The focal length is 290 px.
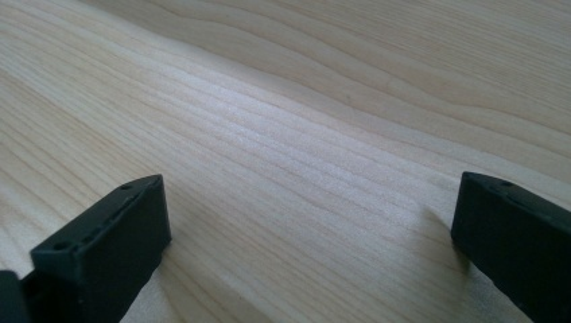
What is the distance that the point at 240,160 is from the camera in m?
0.111

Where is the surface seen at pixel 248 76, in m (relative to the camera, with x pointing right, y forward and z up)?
(-0.016, 0.129, 0.038)

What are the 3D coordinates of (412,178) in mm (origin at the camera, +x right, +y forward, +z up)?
(47, 108, -6)

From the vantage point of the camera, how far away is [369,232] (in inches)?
3.89

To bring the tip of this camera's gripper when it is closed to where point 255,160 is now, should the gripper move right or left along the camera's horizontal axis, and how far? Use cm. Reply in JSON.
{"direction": "left", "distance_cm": 2.0}

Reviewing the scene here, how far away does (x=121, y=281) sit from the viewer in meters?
0.062

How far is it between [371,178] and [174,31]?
0.115 meters

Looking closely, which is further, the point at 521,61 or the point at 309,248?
the point at 521,61

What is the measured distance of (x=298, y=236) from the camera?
9.8cm

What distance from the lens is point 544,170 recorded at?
0.109 metres

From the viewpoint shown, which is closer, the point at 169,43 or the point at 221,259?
the point at 221,259

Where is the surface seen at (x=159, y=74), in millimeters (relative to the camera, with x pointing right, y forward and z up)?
(-56, 129, 38)

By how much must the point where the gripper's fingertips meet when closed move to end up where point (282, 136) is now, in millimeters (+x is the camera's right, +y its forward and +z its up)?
(-10, 3, 16)

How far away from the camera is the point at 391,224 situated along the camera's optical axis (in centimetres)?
10.0

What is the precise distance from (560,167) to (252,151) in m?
0.117

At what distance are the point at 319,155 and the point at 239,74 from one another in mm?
52

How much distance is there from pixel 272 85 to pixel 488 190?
3.46 inches

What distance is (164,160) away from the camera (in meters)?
0.111

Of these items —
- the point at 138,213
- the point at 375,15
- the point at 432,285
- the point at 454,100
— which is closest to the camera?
the point at 138,213

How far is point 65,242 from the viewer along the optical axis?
52mm

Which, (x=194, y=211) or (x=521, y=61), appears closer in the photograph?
(x=194, y=211)

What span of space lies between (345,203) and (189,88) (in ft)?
0.267

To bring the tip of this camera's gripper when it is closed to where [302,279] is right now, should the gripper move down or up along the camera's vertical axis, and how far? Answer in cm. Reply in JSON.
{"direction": "down", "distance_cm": 3.1}

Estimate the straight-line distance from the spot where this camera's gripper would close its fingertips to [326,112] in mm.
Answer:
29

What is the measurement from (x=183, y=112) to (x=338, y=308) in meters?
0.093

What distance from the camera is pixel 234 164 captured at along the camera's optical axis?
11.0cm

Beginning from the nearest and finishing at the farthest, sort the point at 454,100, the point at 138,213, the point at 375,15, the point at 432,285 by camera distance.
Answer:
the point at 138,213, the point at 432,285, the point at 454,100, the point at 375,15
